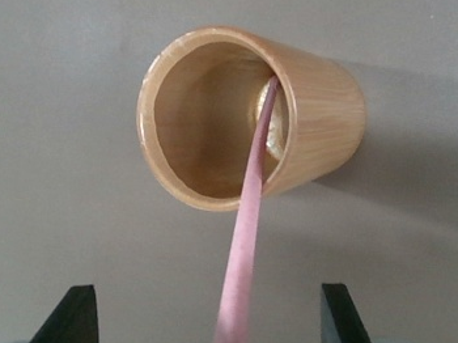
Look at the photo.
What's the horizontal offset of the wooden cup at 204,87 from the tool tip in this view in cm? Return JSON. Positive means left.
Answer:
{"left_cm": 0.9}
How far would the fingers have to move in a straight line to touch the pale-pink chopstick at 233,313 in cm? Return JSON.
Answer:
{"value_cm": 1.1}
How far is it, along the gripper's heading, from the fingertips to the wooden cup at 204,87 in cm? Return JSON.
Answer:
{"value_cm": 13.4}
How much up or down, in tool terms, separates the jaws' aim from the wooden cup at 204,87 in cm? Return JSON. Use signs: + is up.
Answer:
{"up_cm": 6.3}
